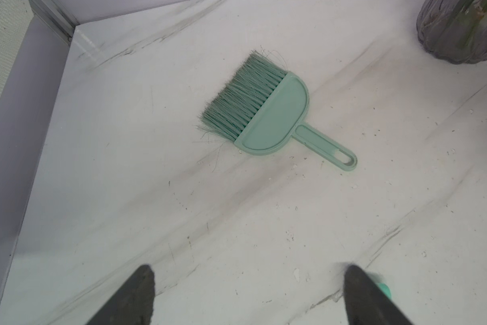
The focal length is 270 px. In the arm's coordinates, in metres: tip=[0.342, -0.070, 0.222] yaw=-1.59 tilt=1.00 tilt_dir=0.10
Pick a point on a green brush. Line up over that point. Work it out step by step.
Green brush: at (273, 117)
Spot straight below the gripper: (289, 288)
Gap right in the image ≈ -0.005 m
Gap up in the image ≈ 0.179 m
Image right, in the arm's axes = (cos(yaw), sin(yaw)) = (cos(-1.59), sin(-1.59)) = (-0.019, -1.000)
Image up, in the arm's axes = (-sin(yaw), cos(yaw)) = (1.000, -0.019)
Move = gap right × image right + gap up × image up = -0.005 × (-0.019, -1.000) + 0.179 × (1.000, -0.019) = (0.179, 0.002) m
Goal = tip + move = (0.342, -0.070) + (0.179, 0.002) = (0.521, -0.068) m
Length of the move = √(0.179² + 0.002²) = 0.179 m
Lined up to begin with (within 0.02 m)? 0.179 ≥ 0.02, so no
